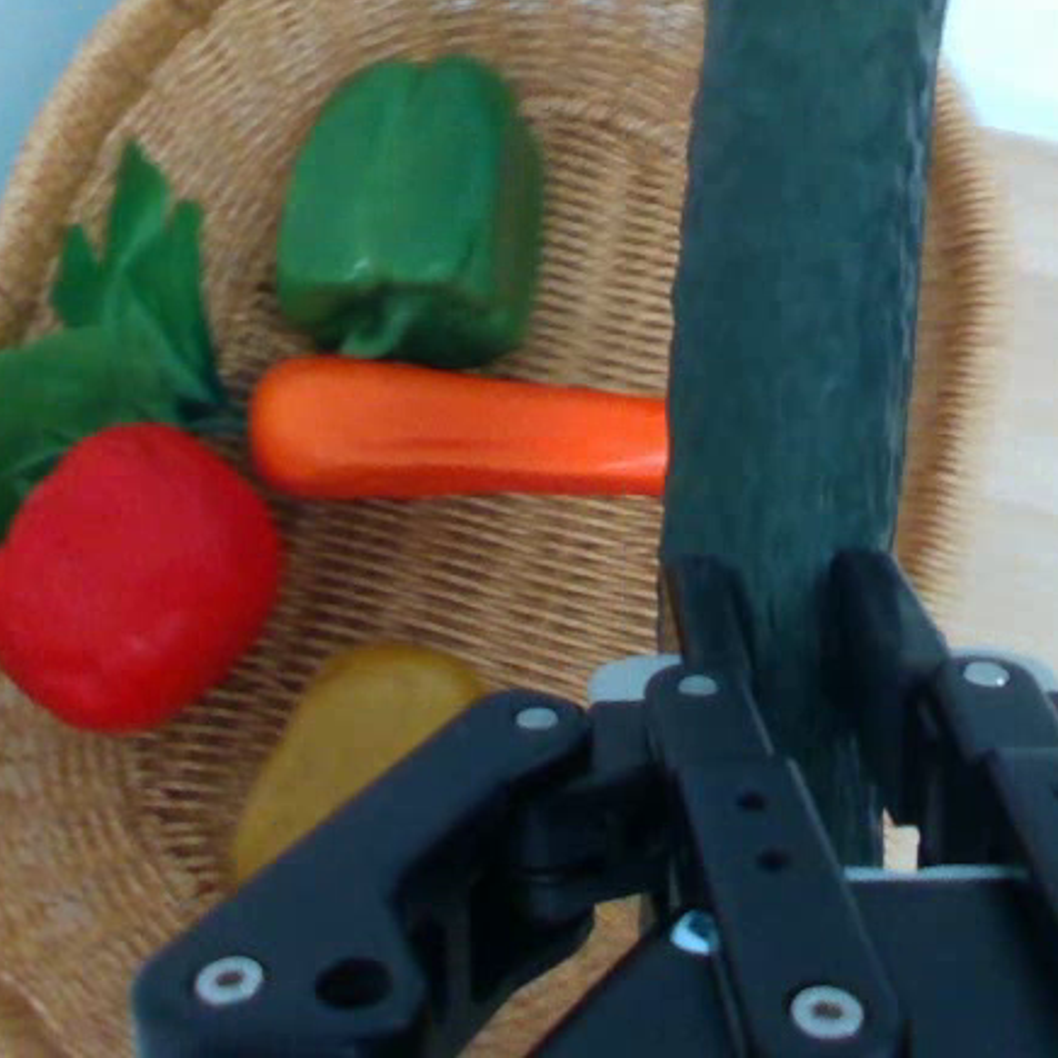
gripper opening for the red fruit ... 68 millimeters
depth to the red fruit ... 373 millimeters
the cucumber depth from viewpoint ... 189 millimeters
